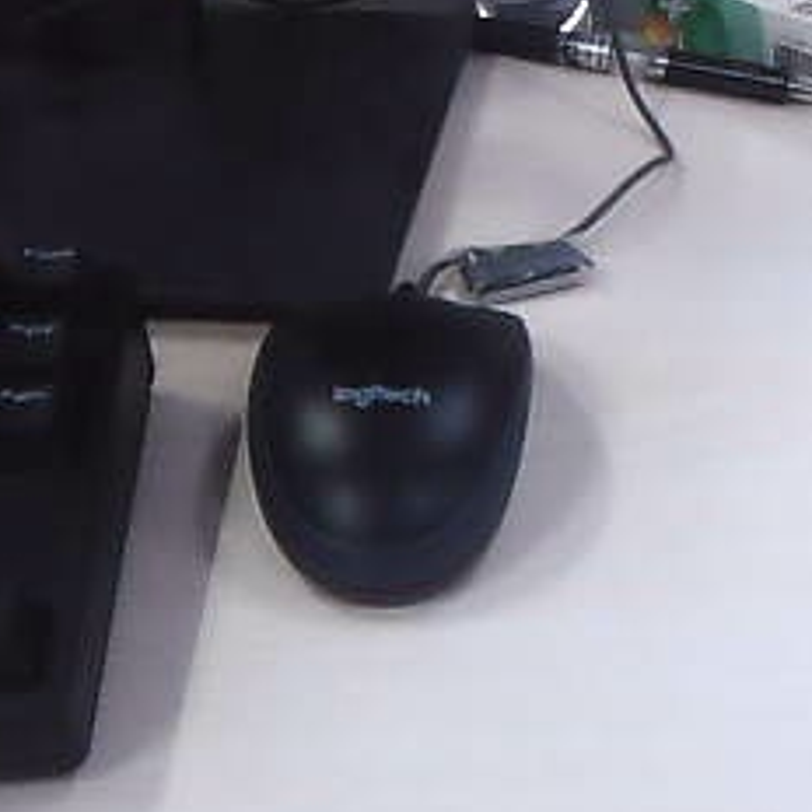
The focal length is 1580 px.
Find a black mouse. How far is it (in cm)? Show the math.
Position in the image: (390, 404)
Opposite edges: (251, 419), (515, 472)
Span in pixels = √((515 - 251)² + (472 - 419)²) = 269 px
Physical span ≈ 5.6 cm
Distance = focal length · physical span / span in pixels = 1580 · 5.6 / 269 = 32.9 cm
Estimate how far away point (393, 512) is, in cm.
31.7
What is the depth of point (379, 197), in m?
0.461
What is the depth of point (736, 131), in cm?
53.4
